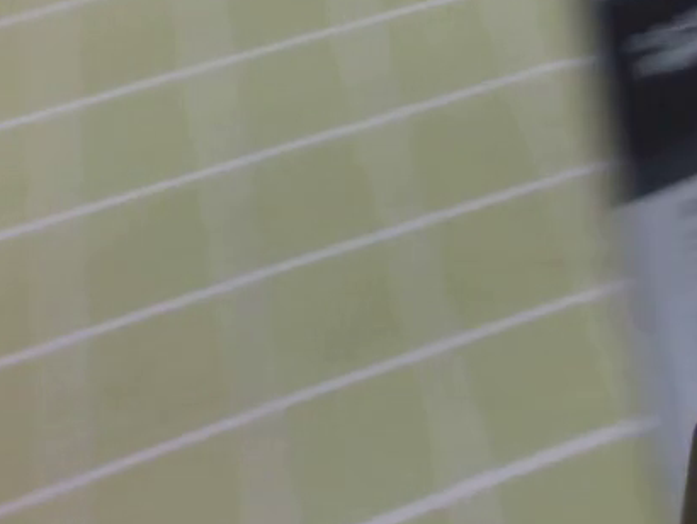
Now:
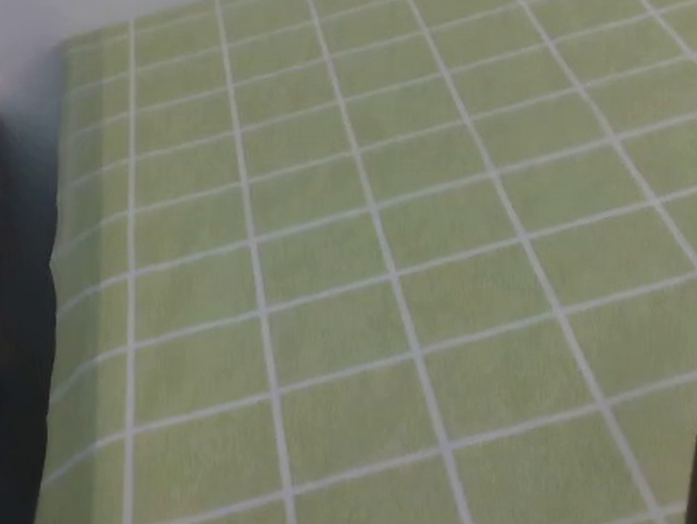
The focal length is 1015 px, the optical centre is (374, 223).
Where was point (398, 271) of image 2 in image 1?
out of view
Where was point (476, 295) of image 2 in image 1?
out of view
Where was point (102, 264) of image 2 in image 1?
out of view
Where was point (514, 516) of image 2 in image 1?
out of view
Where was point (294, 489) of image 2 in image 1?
out of view
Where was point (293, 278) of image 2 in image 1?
out of view
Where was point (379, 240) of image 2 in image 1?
out of view
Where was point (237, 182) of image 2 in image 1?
out of view
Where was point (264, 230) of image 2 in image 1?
out of view
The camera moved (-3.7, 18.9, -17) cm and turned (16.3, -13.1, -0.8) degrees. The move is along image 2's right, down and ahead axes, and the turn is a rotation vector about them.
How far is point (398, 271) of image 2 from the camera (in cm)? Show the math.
Same point in image 1: out of view, so can't triangulate
Estimated depth ~ 36.9 cm
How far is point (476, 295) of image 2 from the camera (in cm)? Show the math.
Same point in image 1: out of view, so can't triangulate
Estimated depth ~ 35.0 cm
